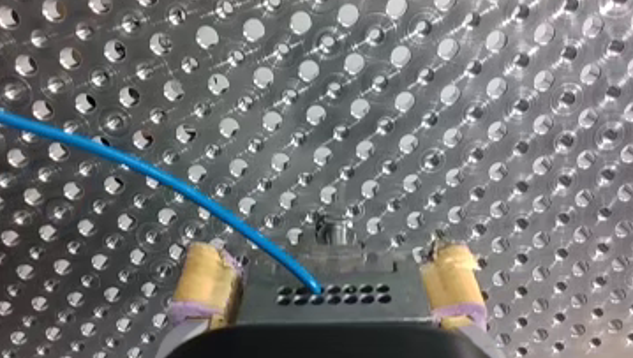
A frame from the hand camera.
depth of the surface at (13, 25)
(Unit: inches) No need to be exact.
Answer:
9 in
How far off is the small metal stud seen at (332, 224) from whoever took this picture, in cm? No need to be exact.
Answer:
25 cm
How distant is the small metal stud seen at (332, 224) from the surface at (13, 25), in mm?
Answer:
161 mm
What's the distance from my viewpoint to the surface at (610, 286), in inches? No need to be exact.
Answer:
11 in
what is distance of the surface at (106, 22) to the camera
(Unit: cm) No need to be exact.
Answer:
22 cm
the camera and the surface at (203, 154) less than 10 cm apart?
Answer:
No
